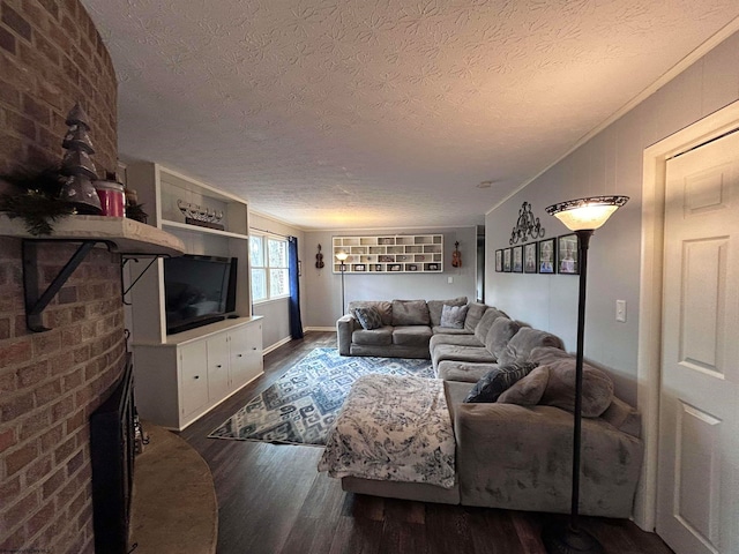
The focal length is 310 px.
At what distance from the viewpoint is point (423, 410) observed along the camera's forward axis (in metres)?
2.06

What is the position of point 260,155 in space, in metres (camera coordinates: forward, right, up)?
(2.39, -0.84, 0.94)

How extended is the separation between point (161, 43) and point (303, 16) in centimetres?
59

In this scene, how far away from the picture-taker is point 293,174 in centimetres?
289

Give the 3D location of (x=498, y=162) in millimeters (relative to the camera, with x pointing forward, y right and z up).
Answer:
(2643, 1095, 978)

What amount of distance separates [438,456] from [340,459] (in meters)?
0.57

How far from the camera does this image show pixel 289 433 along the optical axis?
2.67 meters

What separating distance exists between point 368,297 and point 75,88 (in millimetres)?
6071

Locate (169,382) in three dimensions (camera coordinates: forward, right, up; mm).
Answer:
(2703, -1744, -920)

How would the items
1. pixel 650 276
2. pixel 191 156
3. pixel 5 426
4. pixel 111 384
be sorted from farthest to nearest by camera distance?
pixel 191 156, pixel 650 276, pixel 111 384, pixel 5 426

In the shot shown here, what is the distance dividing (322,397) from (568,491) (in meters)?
2.31

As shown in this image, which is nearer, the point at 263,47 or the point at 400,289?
the point at 263,47

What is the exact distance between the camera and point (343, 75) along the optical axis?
4.63 feet

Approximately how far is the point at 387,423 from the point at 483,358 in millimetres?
1904

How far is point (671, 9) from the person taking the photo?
1.06m

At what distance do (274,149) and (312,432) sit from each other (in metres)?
2.32

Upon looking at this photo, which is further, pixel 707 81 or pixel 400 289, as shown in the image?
pixel 400 289

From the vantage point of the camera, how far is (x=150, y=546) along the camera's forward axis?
1.15m

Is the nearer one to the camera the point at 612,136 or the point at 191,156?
the point at 612,136

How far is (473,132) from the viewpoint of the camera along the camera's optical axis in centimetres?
202

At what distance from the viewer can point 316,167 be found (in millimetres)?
2693

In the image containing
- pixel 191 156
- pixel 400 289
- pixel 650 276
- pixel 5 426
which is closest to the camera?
pixel 5 426

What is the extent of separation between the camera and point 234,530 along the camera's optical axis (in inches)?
67.0
